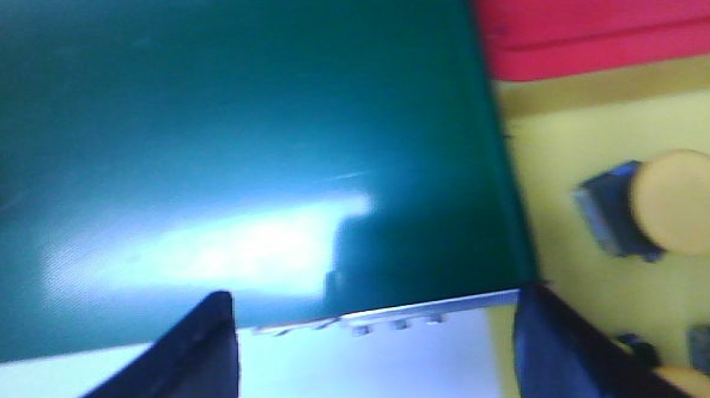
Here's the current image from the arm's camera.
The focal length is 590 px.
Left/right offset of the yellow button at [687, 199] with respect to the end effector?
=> 107 mm right
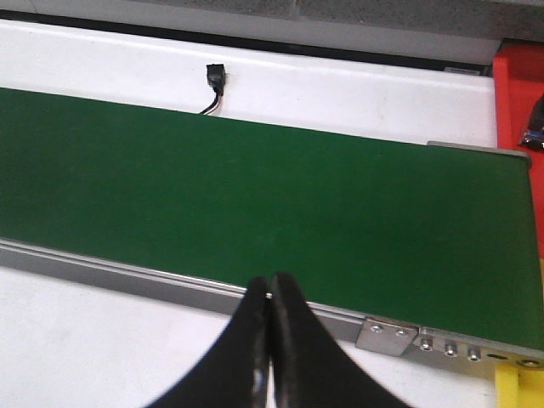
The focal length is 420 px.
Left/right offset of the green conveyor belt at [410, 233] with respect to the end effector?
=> 96 mm right
